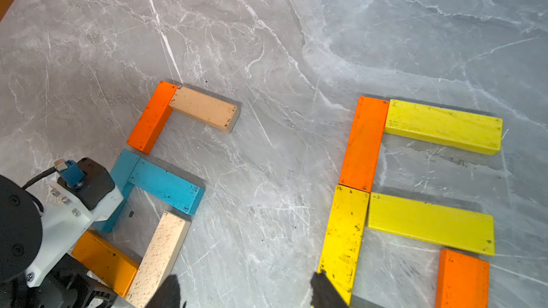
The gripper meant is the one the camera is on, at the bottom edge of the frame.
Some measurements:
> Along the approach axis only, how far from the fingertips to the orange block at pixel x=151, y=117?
24.7 centimetres from the fingertips.
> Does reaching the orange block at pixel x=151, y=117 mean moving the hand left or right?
Left, judging by the image.
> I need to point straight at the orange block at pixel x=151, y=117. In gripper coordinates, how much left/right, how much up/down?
The gripper should go 12.3 centimetres left and 3.8 centimetres down.
